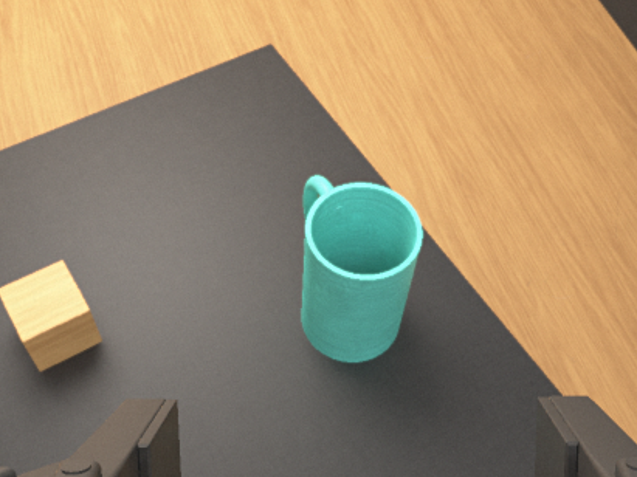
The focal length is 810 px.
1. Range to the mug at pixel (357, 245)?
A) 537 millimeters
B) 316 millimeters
A
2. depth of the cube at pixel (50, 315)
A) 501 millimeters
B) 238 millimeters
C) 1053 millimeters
A
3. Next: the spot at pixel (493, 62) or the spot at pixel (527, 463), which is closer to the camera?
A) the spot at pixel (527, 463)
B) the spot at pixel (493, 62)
A
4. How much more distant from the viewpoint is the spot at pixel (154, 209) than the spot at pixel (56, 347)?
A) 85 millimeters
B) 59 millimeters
A
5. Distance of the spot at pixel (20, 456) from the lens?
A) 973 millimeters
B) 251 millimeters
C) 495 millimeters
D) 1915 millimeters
C
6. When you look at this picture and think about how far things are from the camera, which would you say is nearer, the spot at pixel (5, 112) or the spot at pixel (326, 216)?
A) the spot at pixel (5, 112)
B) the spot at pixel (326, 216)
B
